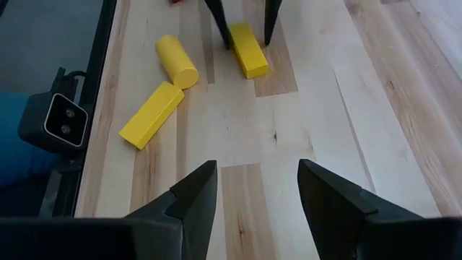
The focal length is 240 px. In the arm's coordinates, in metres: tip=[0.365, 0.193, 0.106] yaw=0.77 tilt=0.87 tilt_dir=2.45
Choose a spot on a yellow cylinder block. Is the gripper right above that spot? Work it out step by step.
Yellow cylinder block: at (178, 66)
Spot straight below the gripper: (263, 211)
Error right in the image ≈ -0.080 m
Error up in the image ≈ 0.143 m
Image right, in the arm's axes = (cos(yaw), sin(yaw)) = (cos(0.77), sin(0.77)) = (0.718, 0.696)
Image up, in the arm's axes = (-sin(yaw), cos(yaw)) = (-0.696, 0.718)
Move = error right × image right + error up × image up = -0.080 × (0.718, 0.696) + 0.143 × (-0.696, 0.718) = (-0.157, 0.047) m
New position = tip + move = (0.365, 0.193) + (-0.157, 0.047) = (0.208, 0.240) m
Distance to move = √((-0.157)² + 0.047²) = 0.164 m
Lined up (within 0.02 m)? 0.164 ≥ 0.02, so no
